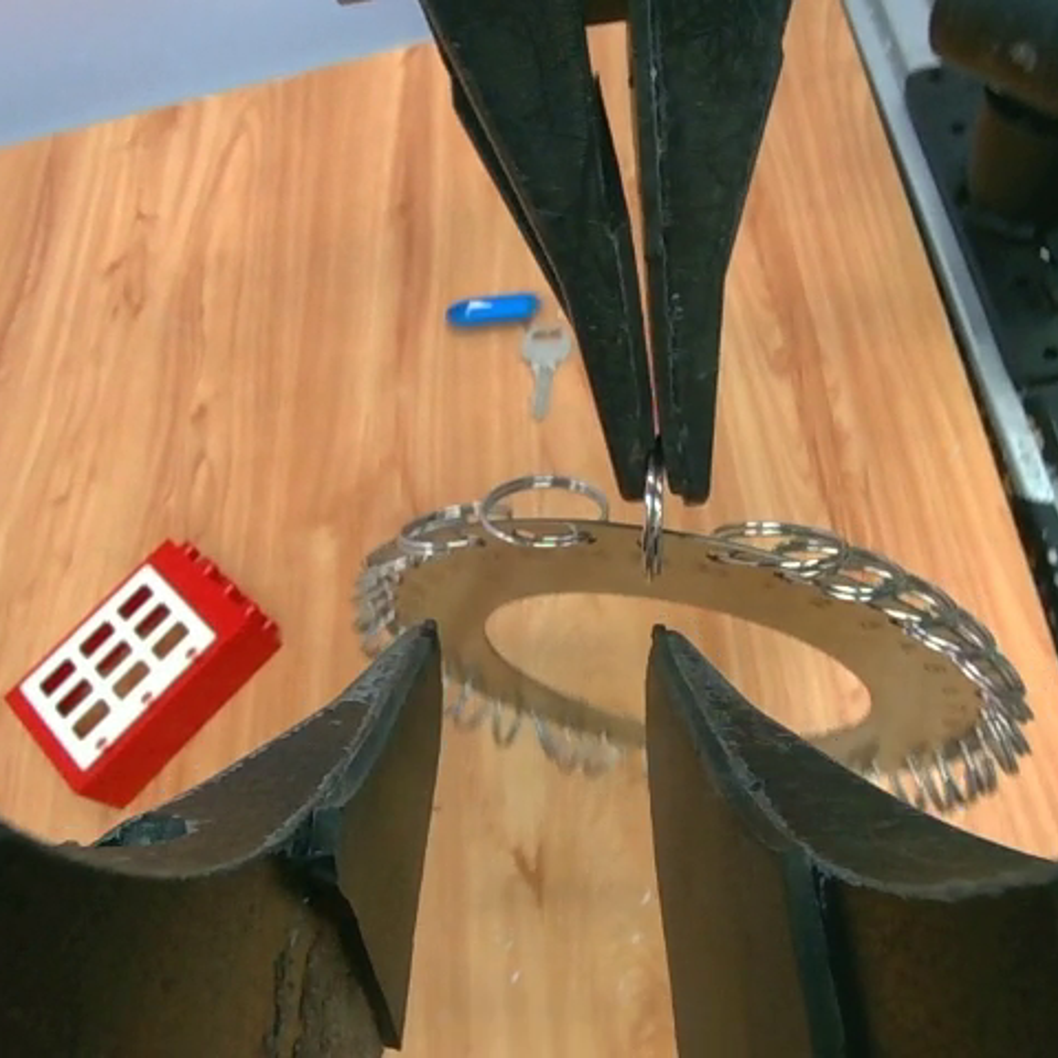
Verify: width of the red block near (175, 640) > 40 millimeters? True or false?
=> True.
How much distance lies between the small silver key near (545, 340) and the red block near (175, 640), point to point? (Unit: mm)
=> Approx. 219 millimeters.
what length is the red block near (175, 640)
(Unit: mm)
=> Approx. 99 millimeters.
